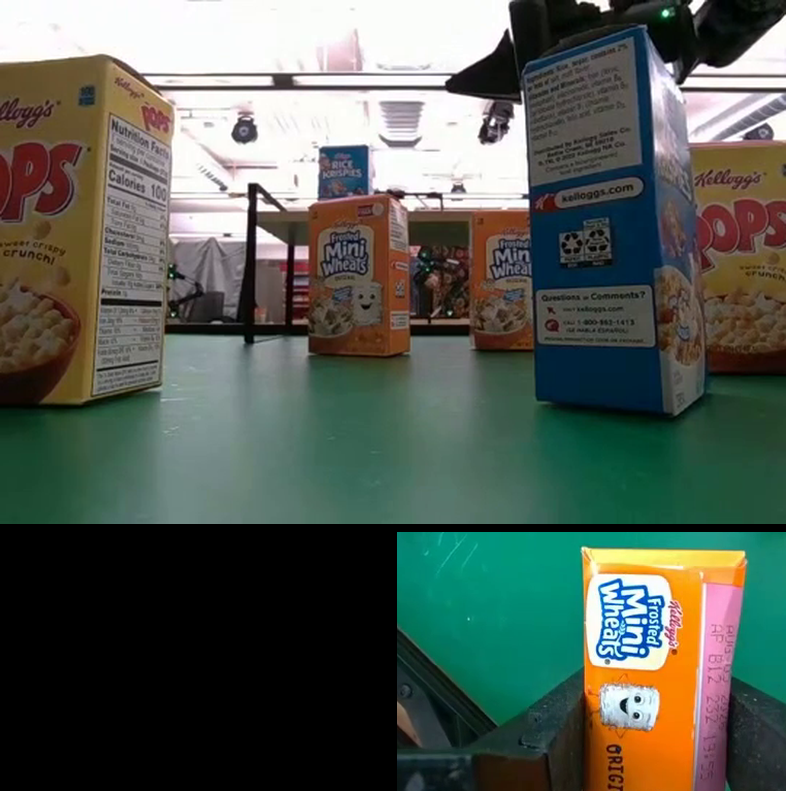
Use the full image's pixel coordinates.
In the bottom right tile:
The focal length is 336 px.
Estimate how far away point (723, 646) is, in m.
0.081
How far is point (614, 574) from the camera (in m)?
0.081
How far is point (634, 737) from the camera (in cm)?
8.3
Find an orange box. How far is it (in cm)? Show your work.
Position in the image: (660, 687)
Edge pixels: (584, 676), (730, 676)
Span in the image = 730 − 584 = 146 px
Physical span ≈ 3.7 cm
Depth = focal length × physical span ÷ span in the image = 336 × 3.7 ÷ 146 = 8.5 cm
